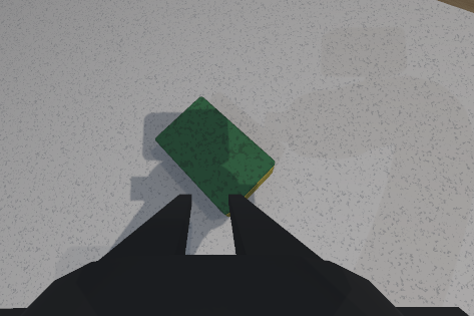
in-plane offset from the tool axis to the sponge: Right: 0.5 centimeters, up: 0.8 centimeters
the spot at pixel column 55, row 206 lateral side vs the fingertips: Left
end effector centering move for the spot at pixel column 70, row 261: Left: 13.5 centimeters, down: 10.0 centimeters
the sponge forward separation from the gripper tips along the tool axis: 9.2 centimeters
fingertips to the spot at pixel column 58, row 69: Left: 19.7 centimeters, up: 9.5 centimeters, forward: 21.4 centimeters
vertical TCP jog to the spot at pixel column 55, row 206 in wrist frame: Down: 5.6 centimeters
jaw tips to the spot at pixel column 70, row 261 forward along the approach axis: 10.7 centimeters
